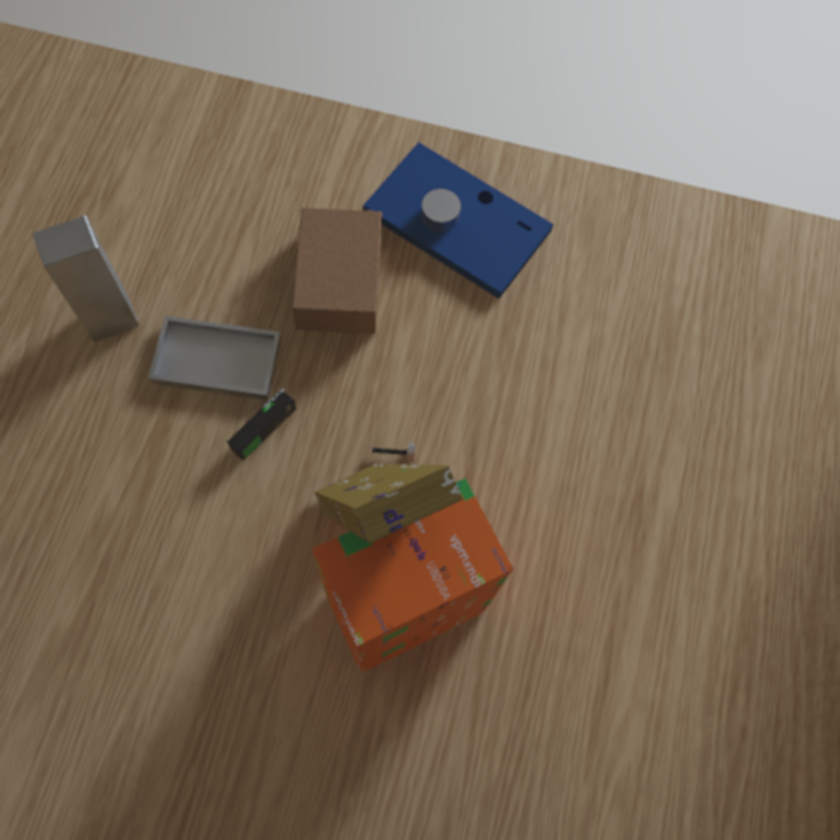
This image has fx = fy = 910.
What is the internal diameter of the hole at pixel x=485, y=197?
0.014 metres.
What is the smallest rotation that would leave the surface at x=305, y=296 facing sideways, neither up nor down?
90 deg.
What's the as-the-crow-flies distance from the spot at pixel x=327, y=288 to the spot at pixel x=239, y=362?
0.094 metres.
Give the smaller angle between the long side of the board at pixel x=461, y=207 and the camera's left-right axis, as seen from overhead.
35 deg.
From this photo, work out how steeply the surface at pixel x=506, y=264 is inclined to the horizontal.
0 deg.
